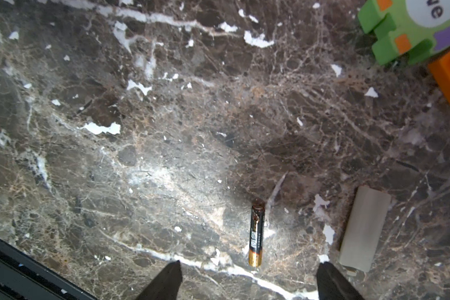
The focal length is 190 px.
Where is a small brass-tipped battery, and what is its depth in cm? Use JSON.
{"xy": [258, 206], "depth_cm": 14.8}
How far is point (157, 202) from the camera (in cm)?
15.8
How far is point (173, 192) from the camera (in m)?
0.15
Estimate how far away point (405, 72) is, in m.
0.13
